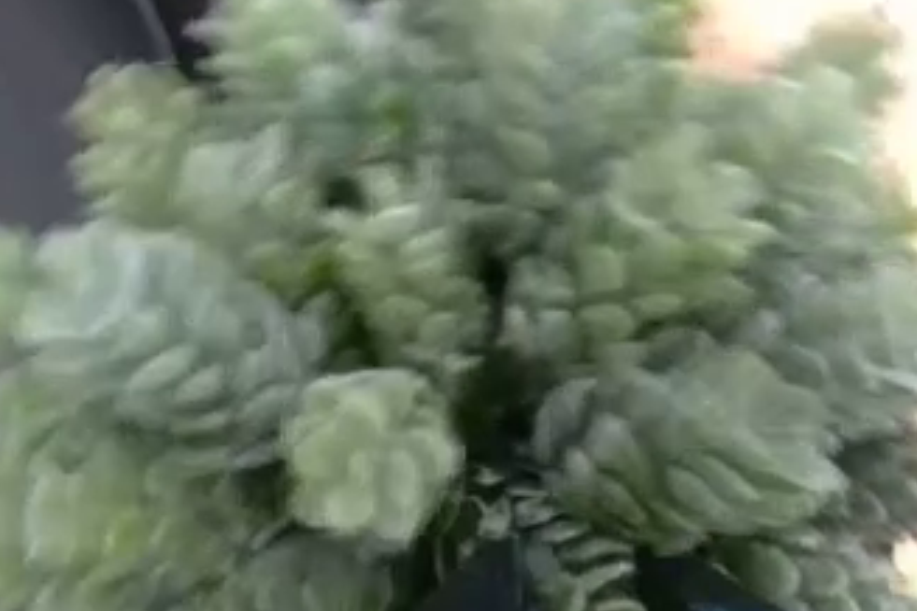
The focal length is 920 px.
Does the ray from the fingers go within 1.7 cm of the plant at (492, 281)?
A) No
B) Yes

A) No

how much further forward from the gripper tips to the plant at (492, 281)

0.8 cm

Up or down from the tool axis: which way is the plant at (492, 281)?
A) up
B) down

A) up

